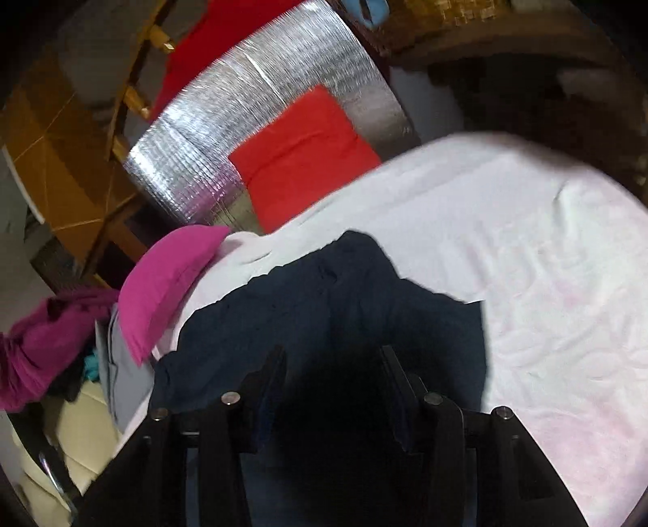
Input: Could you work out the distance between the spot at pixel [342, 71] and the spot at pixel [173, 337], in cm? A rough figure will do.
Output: roughly 90 cm
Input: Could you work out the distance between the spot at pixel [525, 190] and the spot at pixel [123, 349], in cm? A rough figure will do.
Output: roughly 94 cm
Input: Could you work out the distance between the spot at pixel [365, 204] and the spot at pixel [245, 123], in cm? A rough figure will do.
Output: roughly 61 cm
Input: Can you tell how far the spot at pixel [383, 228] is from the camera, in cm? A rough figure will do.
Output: Roughly 31 cm from the viewpoint.
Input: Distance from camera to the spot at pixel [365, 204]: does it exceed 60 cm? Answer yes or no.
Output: no
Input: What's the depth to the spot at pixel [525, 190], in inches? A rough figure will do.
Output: Roughly 8 in from the viewpoint.
